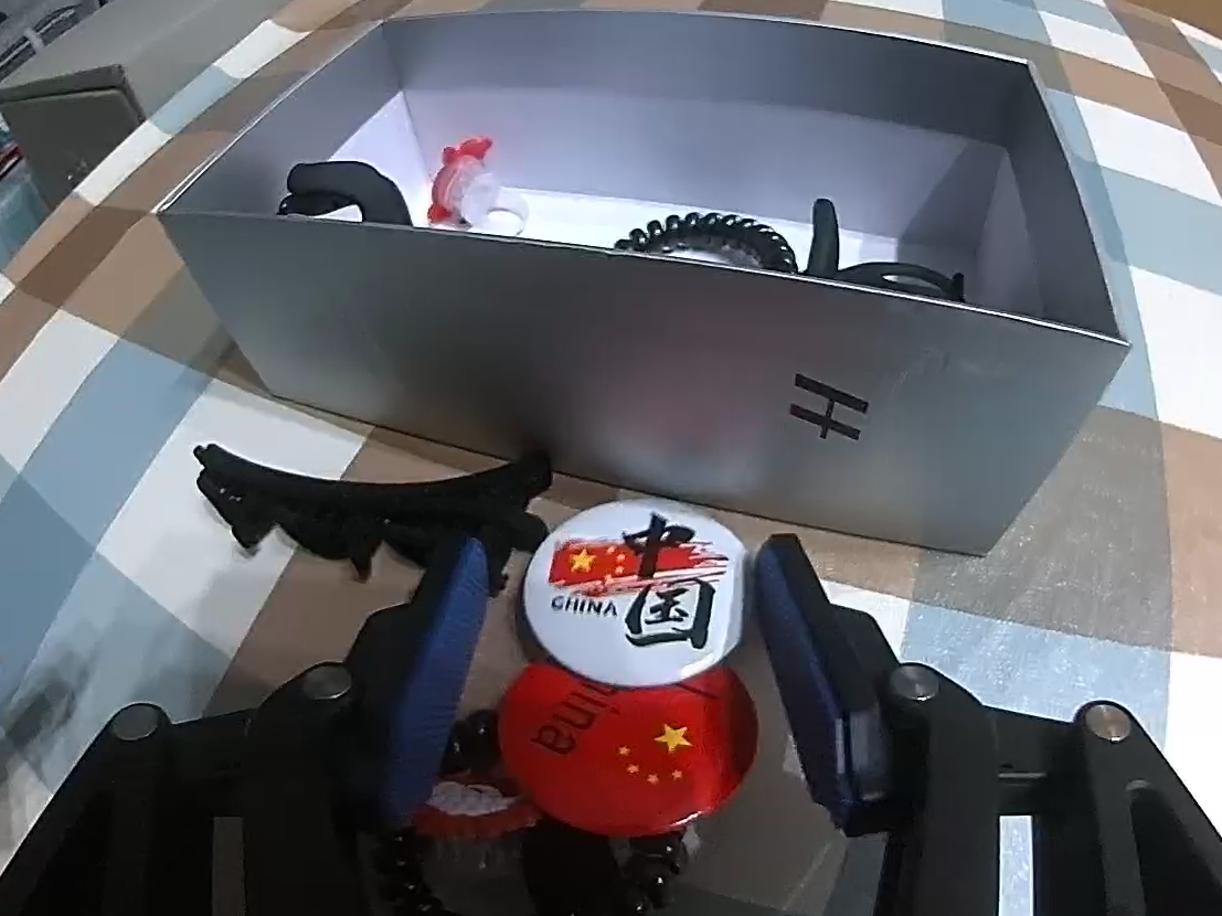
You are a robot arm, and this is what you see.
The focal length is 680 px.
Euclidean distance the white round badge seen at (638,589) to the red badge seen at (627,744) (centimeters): 2.9
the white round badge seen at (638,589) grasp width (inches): 1.6
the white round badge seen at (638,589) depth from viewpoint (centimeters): 11.6
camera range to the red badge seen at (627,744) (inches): 3.7
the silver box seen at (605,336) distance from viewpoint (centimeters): 10.8
